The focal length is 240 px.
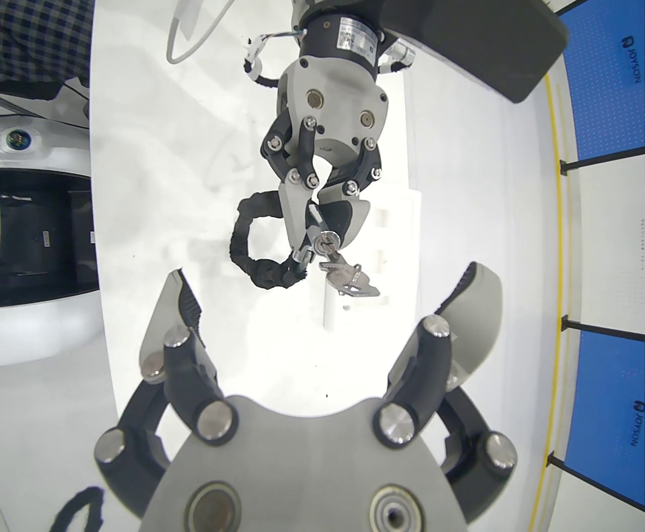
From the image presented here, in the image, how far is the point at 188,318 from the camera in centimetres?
9.6

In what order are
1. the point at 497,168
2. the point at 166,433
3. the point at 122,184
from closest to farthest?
the point at 122,184, the point at 166,433, the point at 497,168

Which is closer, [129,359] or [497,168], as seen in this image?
[129,359]

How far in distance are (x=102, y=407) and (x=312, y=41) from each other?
1250mm

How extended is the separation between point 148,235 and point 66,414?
3.184 feet

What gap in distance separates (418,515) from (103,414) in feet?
4.093

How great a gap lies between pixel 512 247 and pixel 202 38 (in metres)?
2.211

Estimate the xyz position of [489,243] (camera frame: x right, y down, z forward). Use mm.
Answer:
(1206, -96, 1640)

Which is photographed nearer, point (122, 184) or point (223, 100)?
point (122, 184)

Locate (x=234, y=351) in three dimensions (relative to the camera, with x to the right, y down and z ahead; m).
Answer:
(-0.148, 0.169, 0.427)

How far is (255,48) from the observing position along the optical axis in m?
0.173

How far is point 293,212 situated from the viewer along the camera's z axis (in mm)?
166

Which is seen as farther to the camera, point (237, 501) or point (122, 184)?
point (122, 184)

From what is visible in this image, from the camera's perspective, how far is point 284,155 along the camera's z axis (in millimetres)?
162

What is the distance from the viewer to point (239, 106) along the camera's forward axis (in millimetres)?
412

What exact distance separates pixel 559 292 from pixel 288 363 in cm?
292.5

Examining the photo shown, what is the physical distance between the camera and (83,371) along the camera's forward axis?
2.624ft

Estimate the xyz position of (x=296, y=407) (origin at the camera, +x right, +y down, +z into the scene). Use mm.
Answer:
(-42, 304, 476)

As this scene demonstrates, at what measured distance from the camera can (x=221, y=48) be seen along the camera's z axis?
0.396 m

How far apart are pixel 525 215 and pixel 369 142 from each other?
234.7 centimetres

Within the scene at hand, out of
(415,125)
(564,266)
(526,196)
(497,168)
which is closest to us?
(415,125)

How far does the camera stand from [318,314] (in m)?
0.489

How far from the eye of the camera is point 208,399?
0.213 feet
